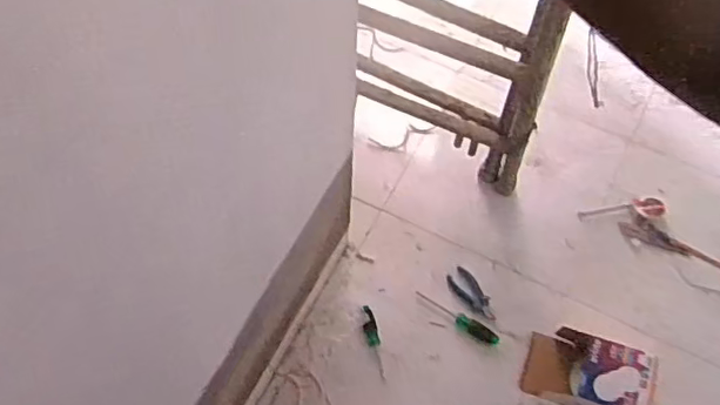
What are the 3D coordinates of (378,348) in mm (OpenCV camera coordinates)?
(49, 386, 1734)

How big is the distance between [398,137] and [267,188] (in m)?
1.16

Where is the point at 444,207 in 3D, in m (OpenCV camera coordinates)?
(0.259, 0.015, 2.052)

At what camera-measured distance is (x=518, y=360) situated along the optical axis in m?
1.73

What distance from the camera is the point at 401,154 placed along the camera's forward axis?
2.06m

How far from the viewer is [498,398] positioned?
5.561ft

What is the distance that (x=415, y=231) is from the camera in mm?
1954

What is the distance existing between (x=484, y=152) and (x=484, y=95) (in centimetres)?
34.3

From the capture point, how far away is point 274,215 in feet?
3.50

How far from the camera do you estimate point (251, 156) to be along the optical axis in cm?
90.8

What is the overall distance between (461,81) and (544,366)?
3.521ft

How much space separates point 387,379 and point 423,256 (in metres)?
0.38

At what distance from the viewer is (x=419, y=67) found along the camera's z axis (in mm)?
2372

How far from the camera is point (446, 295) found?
1.82 meters

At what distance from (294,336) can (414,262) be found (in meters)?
0.41

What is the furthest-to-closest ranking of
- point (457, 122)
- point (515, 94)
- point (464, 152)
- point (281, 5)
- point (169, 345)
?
point (464, 152) → point (457, 122) → point (515, 94) → point (169, 345) → point (281, 5)

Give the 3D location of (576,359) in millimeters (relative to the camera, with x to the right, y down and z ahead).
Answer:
(542, 396, 1674)

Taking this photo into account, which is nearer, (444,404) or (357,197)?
(444,404)

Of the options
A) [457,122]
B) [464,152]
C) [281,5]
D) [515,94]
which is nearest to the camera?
[281,5]

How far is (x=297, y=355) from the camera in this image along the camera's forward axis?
168.2cm

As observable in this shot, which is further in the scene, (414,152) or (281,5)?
(414,152)

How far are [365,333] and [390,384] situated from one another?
14.5cm

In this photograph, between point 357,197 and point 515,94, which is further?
point 357,197
